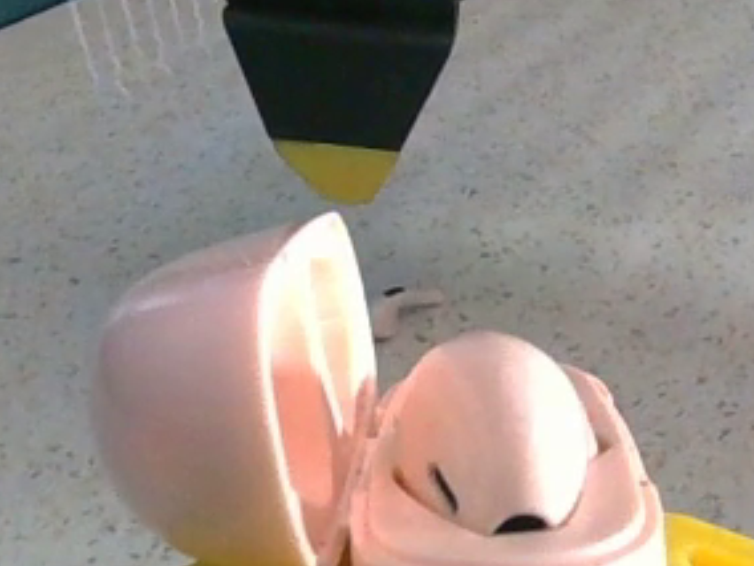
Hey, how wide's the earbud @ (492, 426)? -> Approximately 13 mm.
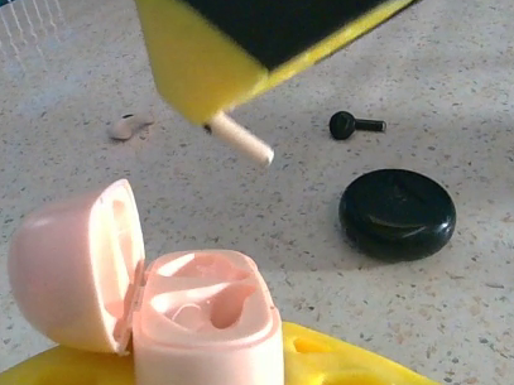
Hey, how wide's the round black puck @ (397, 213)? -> Approximately 48 mm.
